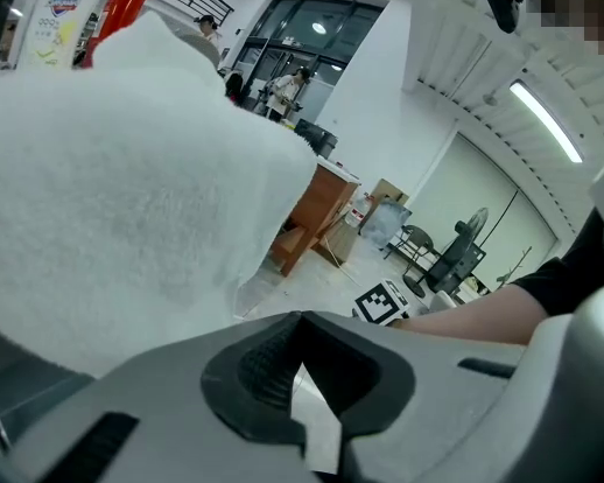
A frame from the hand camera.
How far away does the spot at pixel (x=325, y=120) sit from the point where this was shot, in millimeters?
3022 millimeters
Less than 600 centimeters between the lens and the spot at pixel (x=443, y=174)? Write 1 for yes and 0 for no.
1
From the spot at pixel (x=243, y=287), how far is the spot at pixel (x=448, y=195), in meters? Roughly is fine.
3.63 meters
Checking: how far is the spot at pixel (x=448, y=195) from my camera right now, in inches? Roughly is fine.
104 inches
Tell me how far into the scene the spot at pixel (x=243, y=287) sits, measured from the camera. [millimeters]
986 millimeters
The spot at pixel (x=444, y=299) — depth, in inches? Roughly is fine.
60 inches
